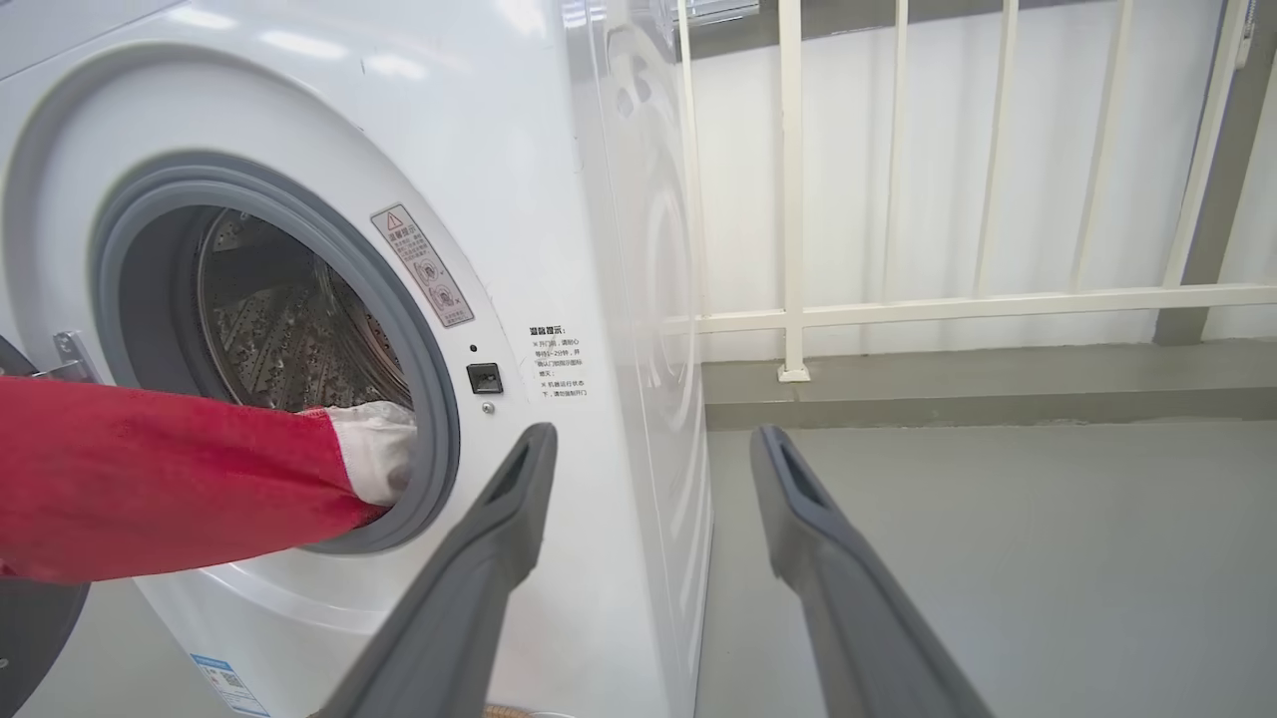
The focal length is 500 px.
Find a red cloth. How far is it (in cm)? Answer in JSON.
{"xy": [162, 482], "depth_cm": 27.2}
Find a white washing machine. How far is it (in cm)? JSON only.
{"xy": [343, 192], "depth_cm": 30.0}
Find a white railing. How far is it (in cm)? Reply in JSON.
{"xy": [1172, 295], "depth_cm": 101.2}
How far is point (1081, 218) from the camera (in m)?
0.997
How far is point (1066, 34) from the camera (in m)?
0.884
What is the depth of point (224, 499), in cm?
31.1
